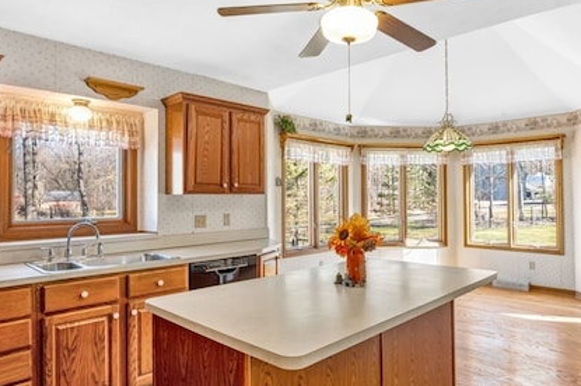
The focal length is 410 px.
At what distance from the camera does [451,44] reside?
4400 mm

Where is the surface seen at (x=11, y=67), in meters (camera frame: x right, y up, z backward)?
(-1.83, 0.83, -2.83)

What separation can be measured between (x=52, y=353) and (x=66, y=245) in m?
0.81

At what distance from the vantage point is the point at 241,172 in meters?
3.71

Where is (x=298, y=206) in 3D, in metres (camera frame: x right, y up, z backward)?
(0.13, -0.17, -5.26)

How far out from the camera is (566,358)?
3.14m

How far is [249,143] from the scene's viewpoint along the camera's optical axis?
12.4 ft

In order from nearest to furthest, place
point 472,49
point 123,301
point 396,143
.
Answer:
point 123,301 < point 472,49 < point 396,143

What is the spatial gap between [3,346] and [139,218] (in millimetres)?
1491

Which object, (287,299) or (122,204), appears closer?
(287,299)

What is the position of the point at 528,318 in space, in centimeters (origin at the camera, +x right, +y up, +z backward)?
(255, -134, -417)

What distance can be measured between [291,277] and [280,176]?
2616mm

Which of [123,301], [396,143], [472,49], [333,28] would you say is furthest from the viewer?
[396,143]

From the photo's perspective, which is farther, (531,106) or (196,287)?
(531,106)

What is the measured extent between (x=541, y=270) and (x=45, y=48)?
596 centimetres

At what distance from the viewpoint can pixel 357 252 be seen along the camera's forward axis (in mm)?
2061

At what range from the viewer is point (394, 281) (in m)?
2.15

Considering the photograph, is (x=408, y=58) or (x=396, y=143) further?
(x=396, y=143)

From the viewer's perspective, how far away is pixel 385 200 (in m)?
6.12

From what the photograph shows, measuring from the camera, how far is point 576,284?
4938mm

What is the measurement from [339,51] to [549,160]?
3.78m

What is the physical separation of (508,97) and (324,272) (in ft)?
13.4

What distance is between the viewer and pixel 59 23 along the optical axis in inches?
107
